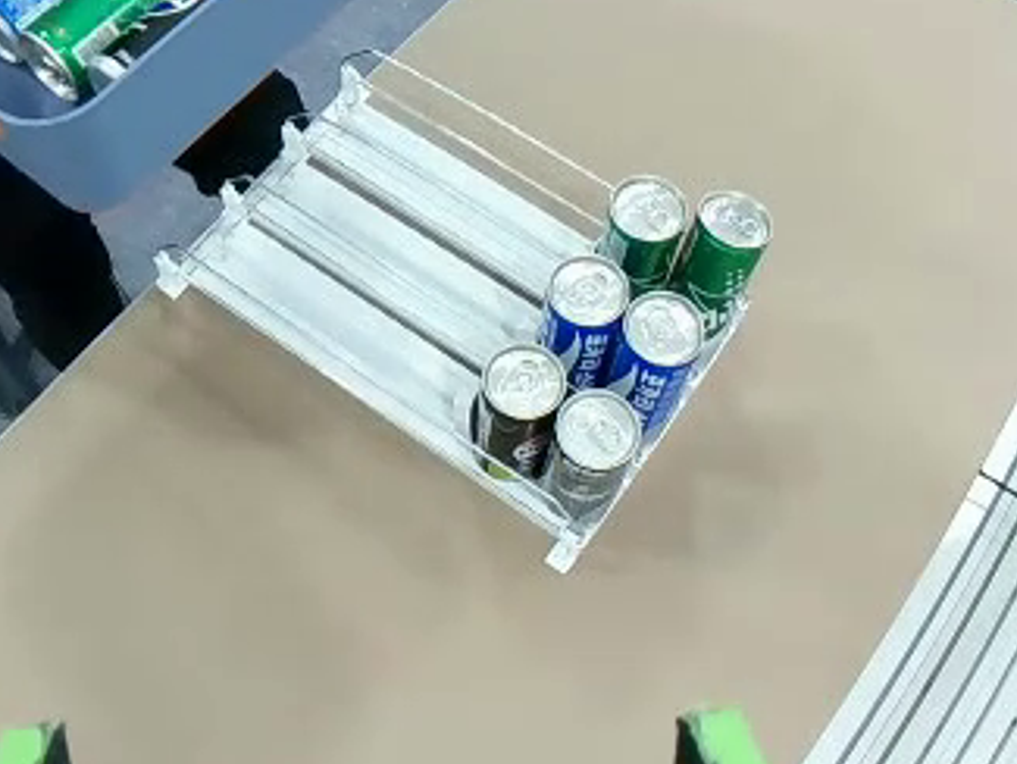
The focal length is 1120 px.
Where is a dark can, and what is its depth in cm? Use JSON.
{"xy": [521, 392], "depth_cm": 68.2}
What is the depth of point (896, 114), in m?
0.914
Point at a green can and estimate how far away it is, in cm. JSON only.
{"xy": [64, 48], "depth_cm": 64.1}
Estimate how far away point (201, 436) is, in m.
0.812
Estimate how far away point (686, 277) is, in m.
0.735
